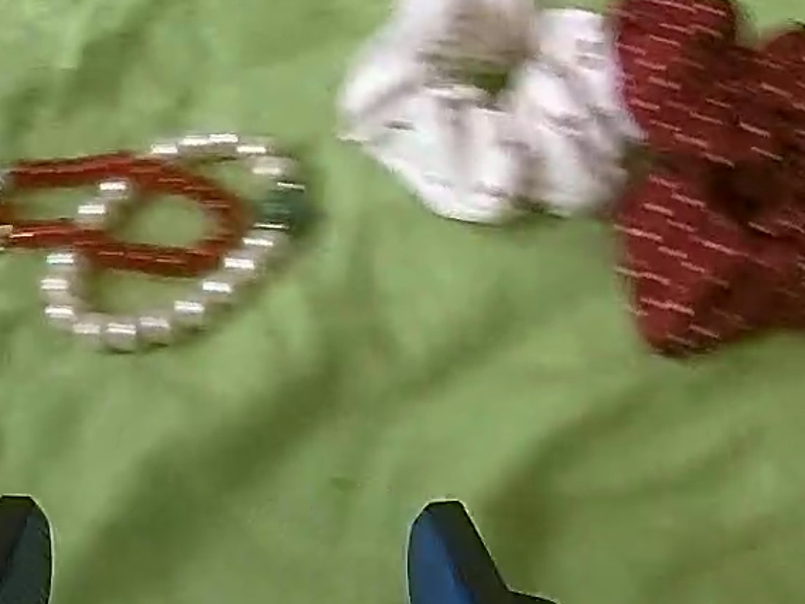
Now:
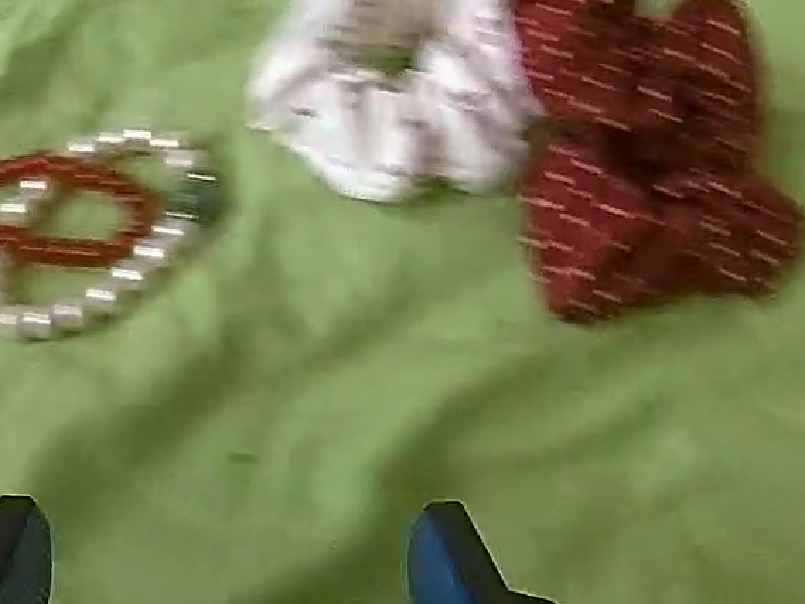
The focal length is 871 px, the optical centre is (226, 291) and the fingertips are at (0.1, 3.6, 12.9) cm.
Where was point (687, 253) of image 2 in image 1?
[781, 290]
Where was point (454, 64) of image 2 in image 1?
[554, 86]
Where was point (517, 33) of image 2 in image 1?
[620, 59]
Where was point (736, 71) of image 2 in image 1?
out of view
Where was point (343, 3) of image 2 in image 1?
[443, 16]
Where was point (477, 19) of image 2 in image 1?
[578, 41]
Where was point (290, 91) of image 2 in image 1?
[384, 103]
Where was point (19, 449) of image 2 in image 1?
[105, 466]
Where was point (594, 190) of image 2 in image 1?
[694, 223]
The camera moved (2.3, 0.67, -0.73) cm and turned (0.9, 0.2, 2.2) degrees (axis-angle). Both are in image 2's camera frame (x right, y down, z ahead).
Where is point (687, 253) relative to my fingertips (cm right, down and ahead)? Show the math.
Same point in image 1: (781, 290)
Lens distortion: too large to triangulate
Depth: about 19.1 cm
Right of the camera: about 11.2 cm
Down from the camera: about -0.9 cm
Offset = (right, down, depth) - fingertips = (11.2, -0.9, 19.1) - (0.1, 3.6, 12.9) = (11.1, -4.5, 6.2) cm
Between the fingers? no
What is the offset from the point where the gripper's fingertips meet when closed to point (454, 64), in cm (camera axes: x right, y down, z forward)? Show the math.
Same point in image 1: (554, 86)
Lens distortion: too large to triangulate
Depth: about 22.8 cm
Right of the camera: about 6.3 cm
Down from the camera: about -6.3 cm
Offset = (right, down, depth) - fingertips = (6.3, -6.3, 22.8) - (0.1, 3.6, 12.9) = (6.2, -9.9, 9.9) cm
Between the fingers? no
